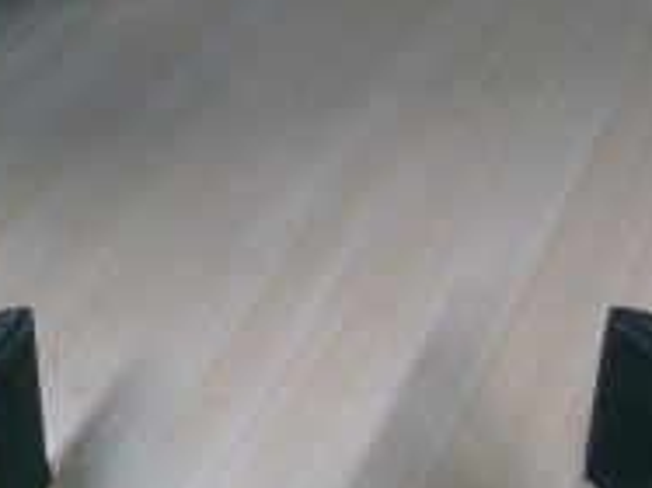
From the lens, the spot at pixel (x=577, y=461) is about 0.125 meters away.
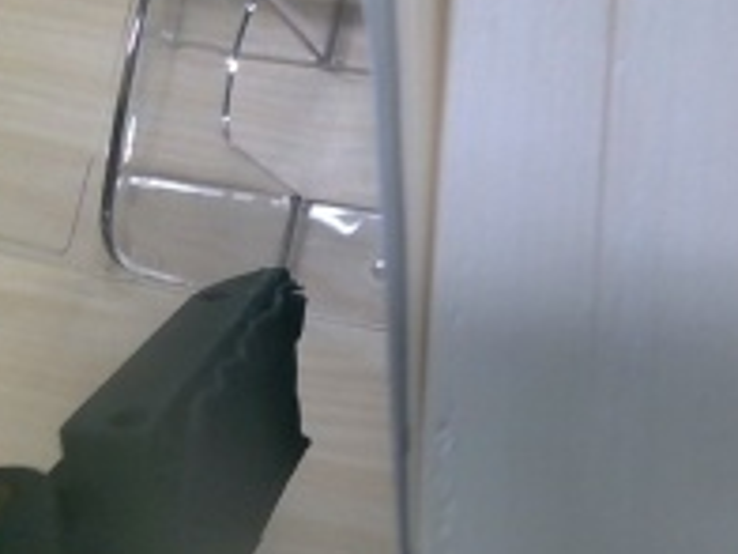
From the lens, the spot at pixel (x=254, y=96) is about 0.345 meters away.
